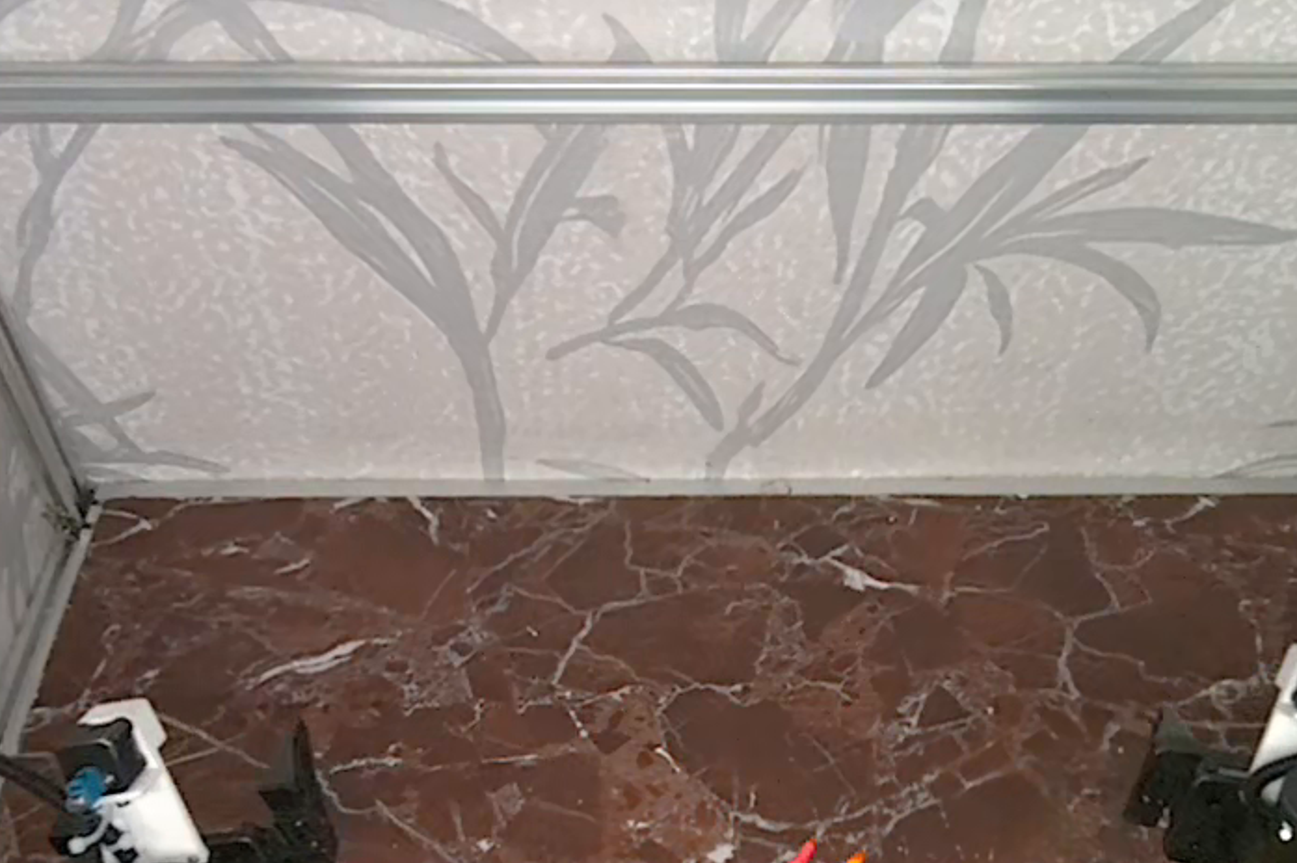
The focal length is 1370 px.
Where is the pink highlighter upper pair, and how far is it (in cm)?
(804, 854), 99.9 cm
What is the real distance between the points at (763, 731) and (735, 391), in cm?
31.7
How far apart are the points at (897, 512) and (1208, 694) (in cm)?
30.3
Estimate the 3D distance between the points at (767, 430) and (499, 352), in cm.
25.3
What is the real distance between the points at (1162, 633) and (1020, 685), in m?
0.139
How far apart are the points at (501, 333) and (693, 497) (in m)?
0.227
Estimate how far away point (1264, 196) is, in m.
1.066
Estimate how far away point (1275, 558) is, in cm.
119.3
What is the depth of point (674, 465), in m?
1.267
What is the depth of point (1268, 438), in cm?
125.5
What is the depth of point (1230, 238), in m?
1.090
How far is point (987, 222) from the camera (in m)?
1.086
